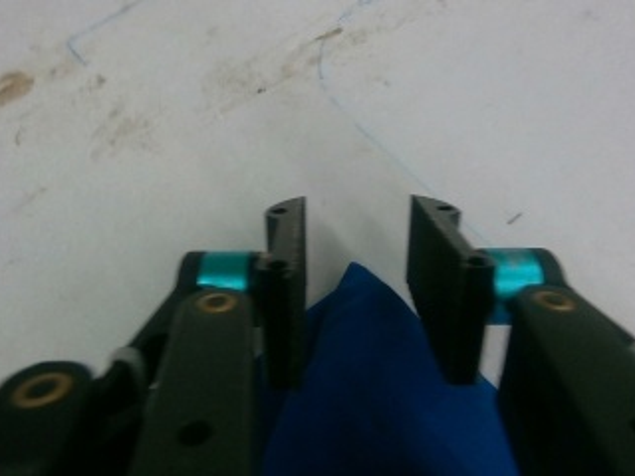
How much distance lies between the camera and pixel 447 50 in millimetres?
148

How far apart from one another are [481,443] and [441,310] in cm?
3.0

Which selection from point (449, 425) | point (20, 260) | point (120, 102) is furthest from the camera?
point (120, 102)

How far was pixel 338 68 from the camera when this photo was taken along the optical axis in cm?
14.4

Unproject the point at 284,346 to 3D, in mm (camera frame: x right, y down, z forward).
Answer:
(-6, 20, 79)

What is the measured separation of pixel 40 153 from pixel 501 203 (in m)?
0.138

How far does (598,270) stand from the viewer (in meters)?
0.118

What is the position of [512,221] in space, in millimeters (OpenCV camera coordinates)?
(56, -5, 124)

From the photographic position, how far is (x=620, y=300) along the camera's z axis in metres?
0.115

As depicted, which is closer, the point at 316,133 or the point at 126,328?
the point at 126,328

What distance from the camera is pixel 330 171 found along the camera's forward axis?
128 millimetres

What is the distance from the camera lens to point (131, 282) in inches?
4.48

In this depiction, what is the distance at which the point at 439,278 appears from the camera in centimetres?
8.5

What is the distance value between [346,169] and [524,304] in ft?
0.231

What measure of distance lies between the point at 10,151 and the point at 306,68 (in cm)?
9.5

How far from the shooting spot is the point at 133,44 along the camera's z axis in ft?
0.479

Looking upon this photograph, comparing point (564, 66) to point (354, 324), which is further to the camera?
point (564, 66)
